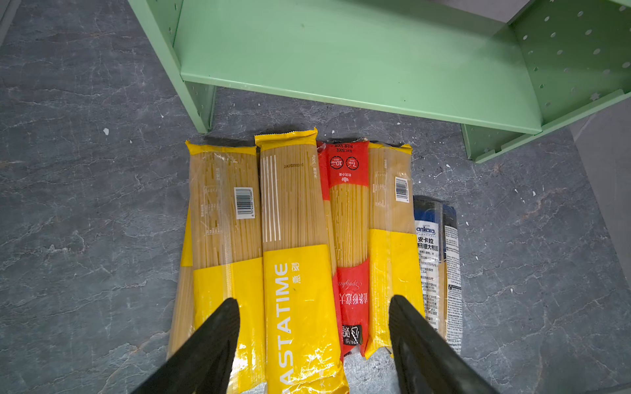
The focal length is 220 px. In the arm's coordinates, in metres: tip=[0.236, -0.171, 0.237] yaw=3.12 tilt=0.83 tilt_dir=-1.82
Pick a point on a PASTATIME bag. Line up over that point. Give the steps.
PASTATIME bag: at (301, 238)
Going straight down, the gripper lands at: (278, 288)
Gap right in the image ≈ 0.025 m
Gap up in the image ≈ 0.053 m
Image right, in the arm's axes = (cos(yaw), sin(yaw)) = (cos(3.12), sin(3.12)) = (-1.000, 0.022)
Image up, in the arm's axes = (-sin(yaw), cos(yaw)) = (-0.022, -1.000)
Move = gap right · image right + gap up · image up = 0.025 · (-1.000, 0.022) + 0.053 · (-0.022, -1.000) = (-0.026, -0.052) m
Target = tip + move = (0.236, -0.171) + (-0.026, -0.052) = (0.210, -0.223) m
Distance to move = √((-0.026)² + (-0.052)²) = 0.058 m
Lined up before the move (within 0.02 m)? 0.058 ≥ 0.02, so no
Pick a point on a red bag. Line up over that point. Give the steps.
Red bag: at (350, 221)
Going straight down, the gripper lands at: (278, 288)
Gap right in the image ≈ 0.098 m
Gap up in the image ≈ 0.080 m
Image right, in the arm's axes = (cos(yaw), sin(yaw)) = (cos(3.12), sin(3.12)) = (-1.000, 0.022)
Image up, in the arm's axes = (-sin(yaw), cos(yaw)) = (-0.022, -1.000)
Move = gap right · image right + gap up · image up = 0.098 · (-1.000, 0.022) + 0.080 · (-0.022, -1.000) = (-0.100, -0.078) m
Target = tip + move = (0.236, -0.171) + (-0.100, -0.078) = (0.136, -0.249) m
Distance to move = √((-0.100)² + (-0.078)²) = 0.127 m
Lined up before the move (within 0.02 m)? 0.127 ≥ 0.02, so no
